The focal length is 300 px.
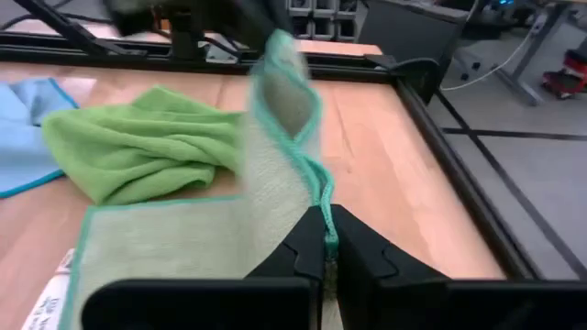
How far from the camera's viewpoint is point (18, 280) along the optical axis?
0.769 ft

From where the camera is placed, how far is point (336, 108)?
46.7 cm

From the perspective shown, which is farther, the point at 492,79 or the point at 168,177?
the point at 492,79

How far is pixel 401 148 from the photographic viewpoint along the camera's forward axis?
15.96 inches

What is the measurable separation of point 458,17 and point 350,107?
1557 mm

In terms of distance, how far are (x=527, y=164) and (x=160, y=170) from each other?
7.232 ft

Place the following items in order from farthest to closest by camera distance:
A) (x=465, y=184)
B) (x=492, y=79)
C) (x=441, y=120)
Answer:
(x=492, y=79), (x=441, y=120), (x=465, y=184)

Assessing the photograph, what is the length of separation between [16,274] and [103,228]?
0.216ft

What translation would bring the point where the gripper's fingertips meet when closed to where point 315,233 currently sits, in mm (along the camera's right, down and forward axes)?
(-5, 0, -28)

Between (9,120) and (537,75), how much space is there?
3535mm

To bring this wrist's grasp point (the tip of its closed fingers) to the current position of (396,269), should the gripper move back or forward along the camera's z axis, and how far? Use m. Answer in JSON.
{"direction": "back", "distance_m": 0.048}

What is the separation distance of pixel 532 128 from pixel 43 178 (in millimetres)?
2713

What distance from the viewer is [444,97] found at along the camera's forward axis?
7.713 feet

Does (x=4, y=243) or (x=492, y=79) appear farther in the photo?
(x=492, y=79)

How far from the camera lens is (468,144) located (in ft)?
6.310

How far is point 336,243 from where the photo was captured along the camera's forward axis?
8.6 cm

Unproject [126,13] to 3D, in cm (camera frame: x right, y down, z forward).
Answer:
(-10.9, -9.9, 19.0)

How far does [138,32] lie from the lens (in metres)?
0.210

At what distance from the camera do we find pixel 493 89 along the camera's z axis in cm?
253.2

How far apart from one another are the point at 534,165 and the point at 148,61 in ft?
7.215

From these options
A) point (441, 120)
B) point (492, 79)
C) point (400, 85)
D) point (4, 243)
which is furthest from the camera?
point (492, 79)

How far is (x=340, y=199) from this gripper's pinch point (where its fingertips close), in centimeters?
22.5

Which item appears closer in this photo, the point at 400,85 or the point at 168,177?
the point at 168,177

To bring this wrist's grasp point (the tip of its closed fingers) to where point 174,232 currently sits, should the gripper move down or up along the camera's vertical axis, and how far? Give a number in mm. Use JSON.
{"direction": "down", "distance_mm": 43}

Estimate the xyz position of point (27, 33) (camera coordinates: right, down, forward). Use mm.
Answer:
(-462, -231, 510)

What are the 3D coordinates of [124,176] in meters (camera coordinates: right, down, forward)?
(-0.169, 0.009, 0.293)

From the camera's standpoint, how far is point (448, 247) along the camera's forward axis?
0.295 meters
